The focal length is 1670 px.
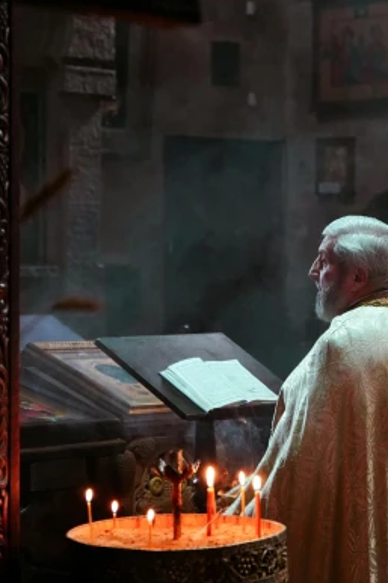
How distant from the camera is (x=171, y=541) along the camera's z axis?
162 inches

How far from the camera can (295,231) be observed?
11.8 m

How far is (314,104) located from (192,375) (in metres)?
6.71

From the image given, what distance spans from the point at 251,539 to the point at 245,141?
25.5 feet

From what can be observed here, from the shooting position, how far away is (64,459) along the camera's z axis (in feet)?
16.9

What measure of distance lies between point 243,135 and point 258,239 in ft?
2.40

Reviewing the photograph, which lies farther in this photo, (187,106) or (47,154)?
(187,106)

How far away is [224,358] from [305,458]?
0.85 metres

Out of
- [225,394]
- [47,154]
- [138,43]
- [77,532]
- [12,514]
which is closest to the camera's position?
[12,514]

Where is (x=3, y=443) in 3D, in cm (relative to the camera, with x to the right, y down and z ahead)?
(-36, 29, 316)

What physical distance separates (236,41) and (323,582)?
7234 millimetres

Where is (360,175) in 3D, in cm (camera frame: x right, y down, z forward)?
(111, -78, 1123)

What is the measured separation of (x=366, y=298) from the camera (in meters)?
5.05

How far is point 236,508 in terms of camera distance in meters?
4.80

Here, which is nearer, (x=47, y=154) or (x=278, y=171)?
(x=47, y=154)

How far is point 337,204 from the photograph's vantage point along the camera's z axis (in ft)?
37.5

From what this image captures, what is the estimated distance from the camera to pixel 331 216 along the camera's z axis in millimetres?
11459

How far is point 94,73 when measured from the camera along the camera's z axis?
9.26 meters

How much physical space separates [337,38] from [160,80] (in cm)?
130

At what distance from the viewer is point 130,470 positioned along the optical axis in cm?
506

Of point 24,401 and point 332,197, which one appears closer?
point 24,401

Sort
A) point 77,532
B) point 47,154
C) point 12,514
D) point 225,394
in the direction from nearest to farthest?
point 12,514 < point 77,532 < point 225,394 < point 47,154

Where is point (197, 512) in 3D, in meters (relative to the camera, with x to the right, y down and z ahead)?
(0.01, 0.61, 4.66)
